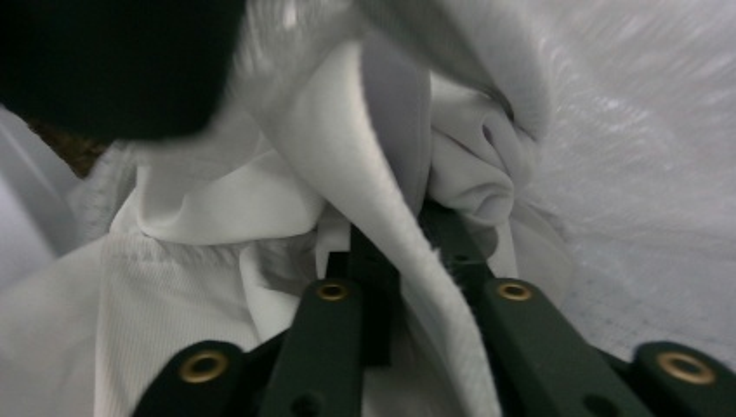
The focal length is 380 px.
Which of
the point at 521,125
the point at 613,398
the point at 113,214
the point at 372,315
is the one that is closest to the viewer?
the point at 613,398

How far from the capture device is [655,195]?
0.157 metres

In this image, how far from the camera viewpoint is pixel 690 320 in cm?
12.3

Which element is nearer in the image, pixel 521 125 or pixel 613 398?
pixel 613 398

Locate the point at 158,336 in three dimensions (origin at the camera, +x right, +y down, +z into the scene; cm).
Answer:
(-7.0, 4.3, 12.5)

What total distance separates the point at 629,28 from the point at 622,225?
17.2 centimetres

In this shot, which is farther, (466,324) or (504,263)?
(504,263)

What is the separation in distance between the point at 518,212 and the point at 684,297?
0.061 metres

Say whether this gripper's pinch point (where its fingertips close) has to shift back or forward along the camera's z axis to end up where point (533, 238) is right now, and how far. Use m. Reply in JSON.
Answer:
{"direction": "forward", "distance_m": 0.025}

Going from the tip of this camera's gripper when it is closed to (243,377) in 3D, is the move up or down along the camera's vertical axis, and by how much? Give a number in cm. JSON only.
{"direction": "down", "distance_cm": 1.9}

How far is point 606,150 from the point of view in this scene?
0.179 meters

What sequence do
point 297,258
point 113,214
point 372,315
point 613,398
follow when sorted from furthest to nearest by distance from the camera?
point 113,214
point 297,258
point 372,315
point 613,398

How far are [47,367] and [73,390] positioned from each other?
1.6 cm

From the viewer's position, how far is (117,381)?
11.1cm

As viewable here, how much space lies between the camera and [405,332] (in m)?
0.079

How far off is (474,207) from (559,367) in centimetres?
5.4

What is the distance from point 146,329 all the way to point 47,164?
0.159m

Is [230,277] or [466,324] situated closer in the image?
[466,324]

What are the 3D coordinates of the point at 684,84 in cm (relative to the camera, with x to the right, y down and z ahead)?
(17.1, -6.7, 20.2)

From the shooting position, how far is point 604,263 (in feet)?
0.440

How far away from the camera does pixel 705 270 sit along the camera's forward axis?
0.437 feet

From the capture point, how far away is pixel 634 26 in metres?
0.247

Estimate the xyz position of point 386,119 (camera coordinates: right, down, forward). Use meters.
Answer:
(0.005, -0.022, 0.092)

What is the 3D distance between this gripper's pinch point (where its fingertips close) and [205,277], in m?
0.081

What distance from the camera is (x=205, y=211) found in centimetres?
14.4

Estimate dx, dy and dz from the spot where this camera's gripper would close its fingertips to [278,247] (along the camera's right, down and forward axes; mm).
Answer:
(-41, 8, 24)
